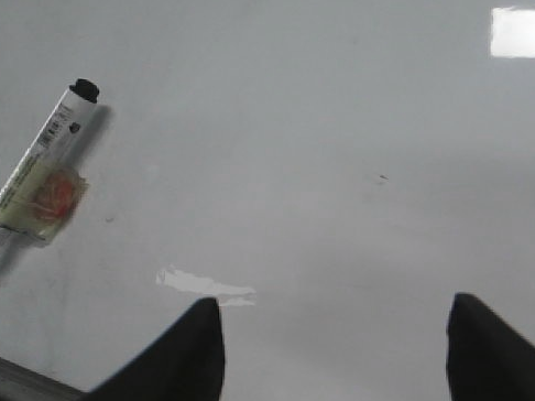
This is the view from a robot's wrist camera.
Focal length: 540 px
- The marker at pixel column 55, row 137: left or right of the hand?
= left
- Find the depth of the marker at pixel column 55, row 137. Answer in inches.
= 12.2
